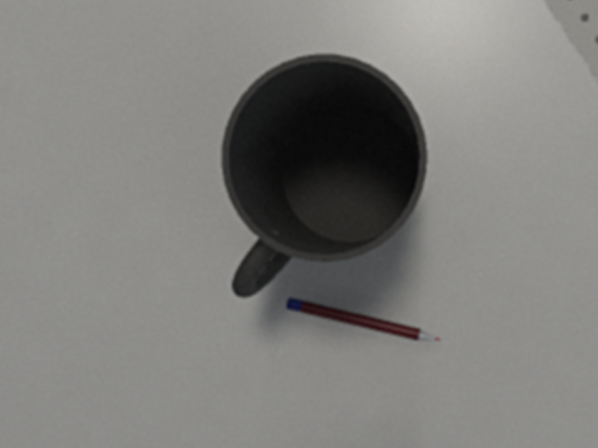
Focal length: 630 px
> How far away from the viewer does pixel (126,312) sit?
15.4in
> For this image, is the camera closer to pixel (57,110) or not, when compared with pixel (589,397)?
No
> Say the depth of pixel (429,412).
14.2in
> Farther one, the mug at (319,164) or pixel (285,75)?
The mug at (319,164)
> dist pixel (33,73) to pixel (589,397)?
14.8in
